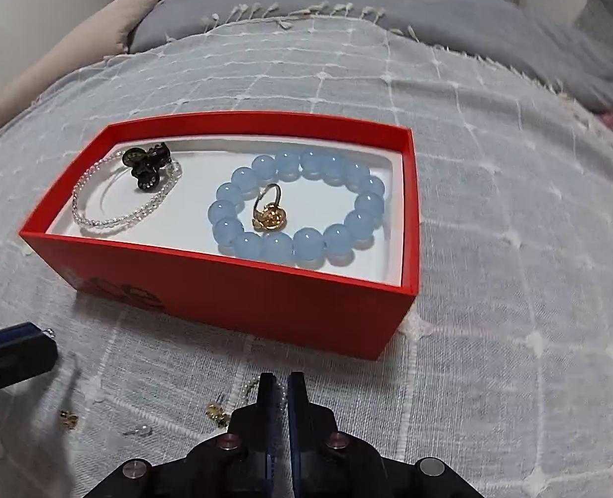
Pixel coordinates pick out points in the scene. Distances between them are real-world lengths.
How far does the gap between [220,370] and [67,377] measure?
0.298 ft

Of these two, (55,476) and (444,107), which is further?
(444,107)

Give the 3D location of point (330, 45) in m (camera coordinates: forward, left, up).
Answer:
(0.416, -0.044, 0.334)

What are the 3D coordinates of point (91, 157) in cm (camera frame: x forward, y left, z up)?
(14.5, 12.5, 6.2)

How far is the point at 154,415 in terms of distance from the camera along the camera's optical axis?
0.348 feet

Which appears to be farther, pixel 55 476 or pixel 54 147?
pixel 54 147

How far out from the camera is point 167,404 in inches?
4.30

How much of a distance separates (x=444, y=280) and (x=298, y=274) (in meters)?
0.095

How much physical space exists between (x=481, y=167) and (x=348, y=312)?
7.28 inches

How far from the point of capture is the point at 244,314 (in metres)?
0.112

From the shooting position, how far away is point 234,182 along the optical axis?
0.132 meters

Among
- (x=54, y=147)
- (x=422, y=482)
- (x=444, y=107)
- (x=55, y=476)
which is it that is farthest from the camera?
(x=54, y=147)

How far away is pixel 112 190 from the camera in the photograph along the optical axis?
145mm

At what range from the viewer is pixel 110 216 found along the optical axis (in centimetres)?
13.3

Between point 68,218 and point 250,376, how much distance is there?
12.8 centimetres

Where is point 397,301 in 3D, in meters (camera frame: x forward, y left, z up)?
(0.081, -0.025, -0.014)

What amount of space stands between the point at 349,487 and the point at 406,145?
0.133 metres

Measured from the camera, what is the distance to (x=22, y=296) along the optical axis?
14.7cm

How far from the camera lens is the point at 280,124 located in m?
0.144

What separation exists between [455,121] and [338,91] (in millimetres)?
115

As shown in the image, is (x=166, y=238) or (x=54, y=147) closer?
(x=166, y=238)

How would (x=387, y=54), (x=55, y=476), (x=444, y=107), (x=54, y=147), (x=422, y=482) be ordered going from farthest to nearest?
1. (x=387, y=54)
2. (x=54, y=147)
3. (x=444, y=107)
4. (x=55, y=476)
5. (x=422, y=482)

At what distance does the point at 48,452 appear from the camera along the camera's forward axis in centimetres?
8.7
